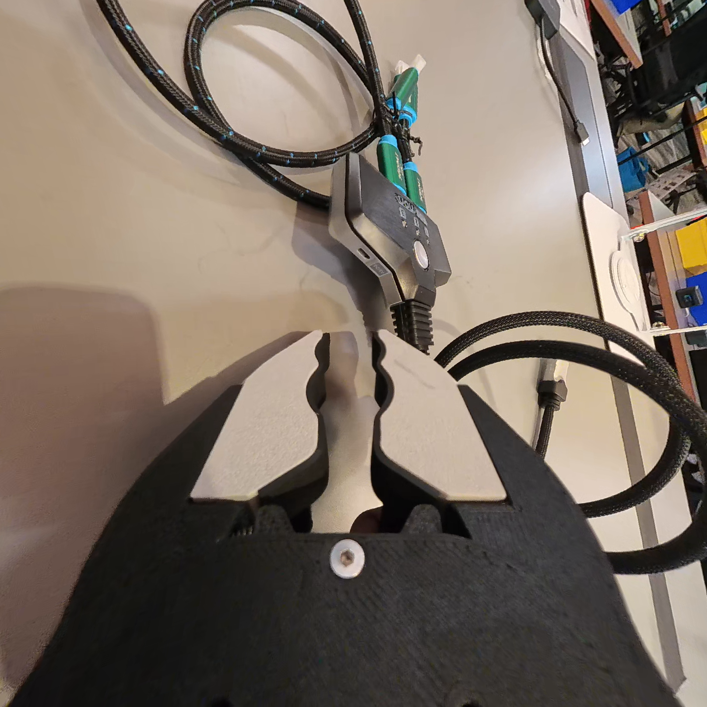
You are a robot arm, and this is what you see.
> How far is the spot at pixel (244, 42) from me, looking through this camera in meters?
0.155 m
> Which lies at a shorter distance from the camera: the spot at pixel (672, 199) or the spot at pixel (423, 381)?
The spot at pixel (423, 381)
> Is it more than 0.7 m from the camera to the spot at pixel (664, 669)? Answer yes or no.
No
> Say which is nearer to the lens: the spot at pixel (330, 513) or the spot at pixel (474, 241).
The spot at pixel (330, 513)
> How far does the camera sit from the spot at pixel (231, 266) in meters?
0.134 m
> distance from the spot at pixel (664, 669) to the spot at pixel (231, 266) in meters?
0.538 m
